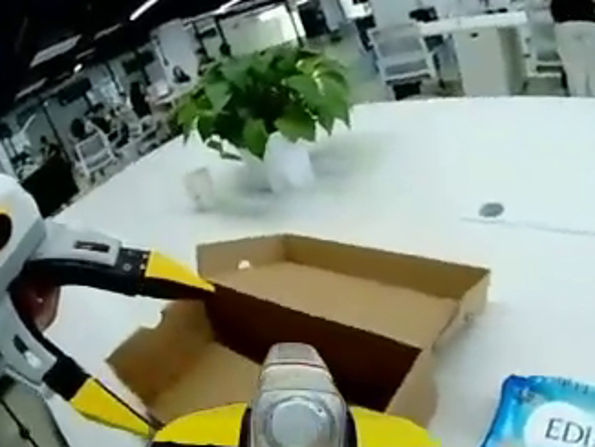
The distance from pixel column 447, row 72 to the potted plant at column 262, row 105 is 3088 mm.
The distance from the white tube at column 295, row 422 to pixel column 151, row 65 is 6625 mm.
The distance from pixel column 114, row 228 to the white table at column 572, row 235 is 1059 mm.
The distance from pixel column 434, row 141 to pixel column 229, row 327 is 600 mm.
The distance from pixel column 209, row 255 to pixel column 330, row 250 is 155 mm.
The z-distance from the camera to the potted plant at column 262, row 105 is 707 mm.
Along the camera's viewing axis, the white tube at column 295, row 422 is 105 mm out.
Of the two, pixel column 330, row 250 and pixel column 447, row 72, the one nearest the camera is pixel column 330, row 250.
